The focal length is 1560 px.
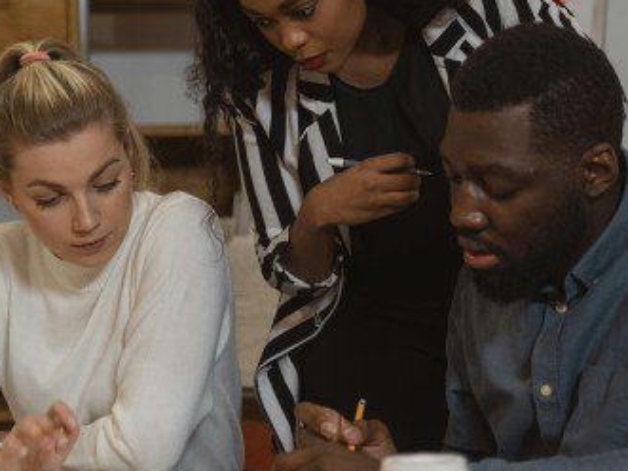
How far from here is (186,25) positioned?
13.6 ft

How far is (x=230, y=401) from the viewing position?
6.97ft

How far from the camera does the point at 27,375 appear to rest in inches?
84.3

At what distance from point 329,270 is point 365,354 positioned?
128 mm

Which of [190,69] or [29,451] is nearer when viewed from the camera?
[29,451]

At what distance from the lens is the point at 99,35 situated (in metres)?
4.12

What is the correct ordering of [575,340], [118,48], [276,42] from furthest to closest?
[118,48] → [276,42] → [575,340]

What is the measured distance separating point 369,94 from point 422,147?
0.10 meters

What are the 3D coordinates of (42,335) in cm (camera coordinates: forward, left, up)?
(215, 37, -14)

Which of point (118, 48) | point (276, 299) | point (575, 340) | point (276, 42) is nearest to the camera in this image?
point (575, 340)

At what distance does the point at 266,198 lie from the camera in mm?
2176

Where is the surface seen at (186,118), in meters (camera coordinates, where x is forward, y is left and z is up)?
(4.11, 0.34, 0.31)

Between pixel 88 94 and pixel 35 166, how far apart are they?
13cm

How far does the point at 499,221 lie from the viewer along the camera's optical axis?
1462 mm

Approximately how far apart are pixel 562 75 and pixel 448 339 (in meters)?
0.40

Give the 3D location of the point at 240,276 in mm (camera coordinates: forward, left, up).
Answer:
(3516, 167, -92)

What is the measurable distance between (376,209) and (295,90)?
0.92ft

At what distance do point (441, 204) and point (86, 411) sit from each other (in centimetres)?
55

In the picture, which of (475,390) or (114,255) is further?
(114,255)

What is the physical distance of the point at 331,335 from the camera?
7.10 ft

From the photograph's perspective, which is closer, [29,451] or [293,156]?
[29,451]

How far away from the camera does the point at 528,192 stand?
1.45 metres

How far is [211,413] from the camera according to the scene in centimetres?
207
